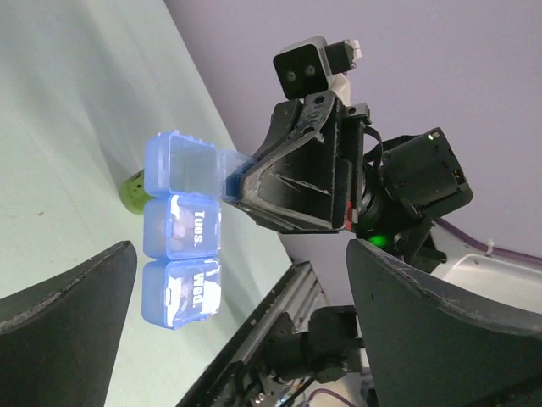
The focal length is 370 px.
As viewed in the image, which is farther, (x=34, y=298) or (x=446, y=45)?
(x=446, y=45)

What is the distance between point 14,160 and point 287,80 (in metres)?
0.26

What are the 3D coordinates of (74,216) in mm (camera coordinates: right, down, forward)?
(-203, 14, 361)

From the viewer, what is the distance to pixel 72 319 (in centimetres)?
9.1

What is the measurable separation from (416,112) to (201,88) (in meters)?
0.42

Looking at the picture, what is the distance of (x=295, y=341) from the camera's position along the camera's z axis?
1.746 ft

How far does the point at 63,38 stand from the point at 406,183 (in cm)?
44.5

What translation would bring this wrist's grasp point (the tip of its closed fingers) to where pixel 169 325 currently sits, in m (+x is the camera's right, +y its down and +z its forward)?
(-0.031, 0.033, 0.005)

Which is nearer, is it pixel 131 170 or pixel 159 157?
pixel 159 157

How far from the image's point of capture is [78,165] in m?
0.39

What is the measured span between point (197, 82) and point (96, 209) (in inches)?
16.73

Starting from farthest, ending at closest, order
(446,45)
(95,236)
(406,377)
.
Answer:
(446,45)
(95,236)
(406,377)

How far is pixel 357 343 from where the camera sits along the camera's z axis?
1.557 feet

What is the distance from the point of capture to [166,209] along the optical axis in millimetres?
157

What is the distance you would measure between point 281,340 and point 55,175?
1.251ft

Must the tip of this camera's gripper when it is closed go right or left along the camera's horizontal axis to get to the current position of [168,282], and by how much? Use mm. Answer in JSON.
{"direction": "left", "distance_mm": 32}

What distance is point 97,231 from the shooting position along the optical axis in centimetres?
37.8

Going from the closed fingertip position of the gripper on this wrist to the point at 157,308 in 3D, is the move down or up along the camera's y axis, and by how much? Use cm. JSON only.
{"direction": "down", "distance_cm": 2.6}

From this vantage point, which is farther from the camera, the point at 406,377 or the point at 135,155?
the point at 135,155

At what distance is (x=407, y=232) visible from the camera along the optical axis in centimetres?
33.3

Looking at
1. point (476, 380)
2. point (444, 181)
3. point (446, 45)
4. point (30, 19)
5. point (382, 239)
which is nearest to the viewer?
point (476, 380)

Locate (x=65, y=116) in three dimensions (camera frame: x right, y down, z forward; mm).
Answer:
(-236, -100, 400)

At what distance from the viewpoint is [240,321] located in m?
0.54

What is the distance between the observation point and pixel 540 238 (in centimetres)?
69.5

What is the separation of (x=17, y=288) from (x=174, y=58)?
0.53 metres

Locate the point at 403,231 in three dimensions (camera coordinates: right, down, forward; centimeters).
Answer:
(11.7, 2.5, 33.4)

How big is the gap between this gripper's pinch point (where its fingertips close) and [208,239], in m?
0.03
